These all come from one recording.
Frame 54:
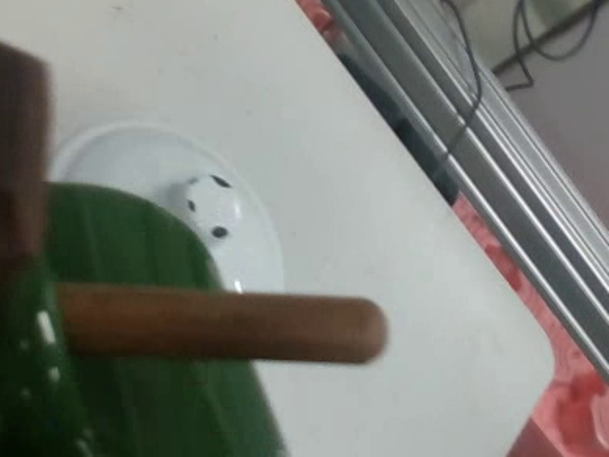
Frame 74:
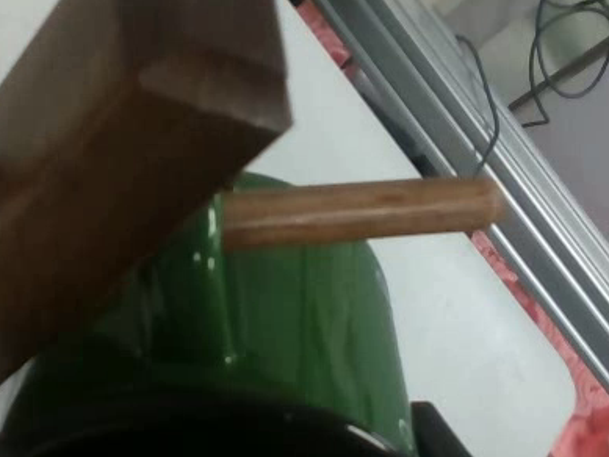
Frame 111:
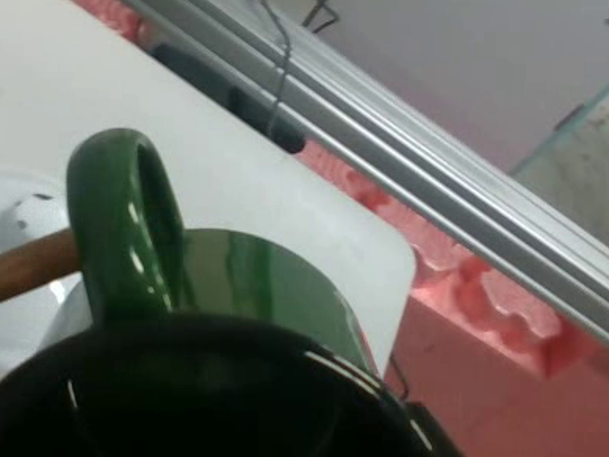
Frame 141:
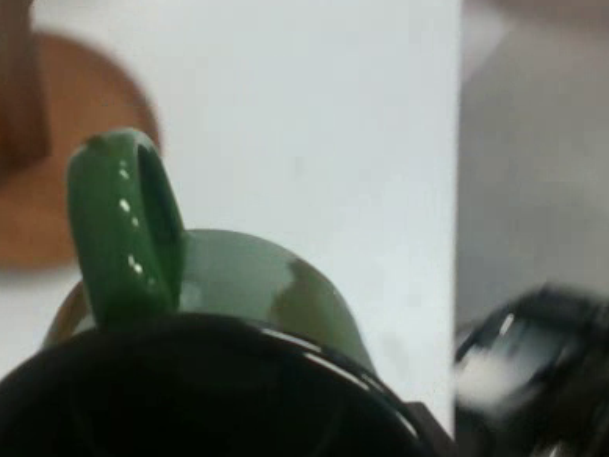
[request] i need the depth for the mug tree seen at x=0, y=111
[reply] 46.7 cm
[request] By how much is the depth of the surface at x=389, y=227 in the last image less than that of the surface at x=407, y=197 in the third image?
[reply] 42.2 cm
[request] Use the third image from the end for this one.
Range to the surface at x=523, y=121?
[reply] 103.3 cm
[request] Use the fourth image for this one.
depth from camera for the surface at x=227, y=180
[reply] 53.3 cm
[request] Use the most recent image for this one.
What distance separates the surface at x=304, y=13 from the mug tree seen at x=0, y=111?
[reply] 21.1 cm
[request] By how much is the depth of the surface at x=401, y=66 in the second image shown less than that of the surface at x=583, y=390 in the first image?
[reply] 19.3 cm
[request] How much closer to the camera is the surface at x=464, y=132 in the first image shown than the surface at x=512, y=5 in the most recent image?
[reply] 48.9 cm
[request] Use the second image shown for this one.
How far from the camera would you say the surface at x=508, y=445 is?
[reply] 60.1 cm
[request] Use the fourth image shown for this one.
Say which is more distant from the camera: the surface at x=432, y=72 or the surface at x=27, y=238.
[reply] the surface at x=432, y=72
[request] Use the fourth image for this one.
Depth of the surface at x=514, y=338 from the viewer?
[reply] 95.0 cm
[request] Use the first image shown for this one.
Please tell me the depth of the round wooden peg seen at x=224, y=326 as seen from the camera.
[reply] 12.6 cm
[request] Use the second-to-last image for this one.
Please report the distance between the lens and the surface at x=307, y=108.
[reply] 91.9 cm
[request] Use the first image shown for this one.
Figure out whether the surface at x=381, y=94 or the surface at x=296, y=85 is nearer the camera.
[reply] the surface at x=296, y=85
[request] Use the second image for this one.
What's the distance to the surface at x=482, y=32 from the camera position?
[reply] 100.0 cm
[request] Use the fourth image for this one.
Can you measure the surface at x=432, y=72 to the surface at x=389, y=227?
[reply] 11.3 cm
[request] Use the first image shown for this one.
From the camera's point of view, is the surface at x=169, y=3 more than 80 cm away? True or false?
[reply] false
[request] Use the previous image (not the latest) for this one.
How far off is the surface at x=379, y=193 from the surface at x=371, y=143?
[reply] 18.9 cm
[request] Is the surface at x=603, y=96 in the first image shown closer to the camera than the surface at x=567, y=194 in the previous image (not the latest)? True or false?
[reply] true
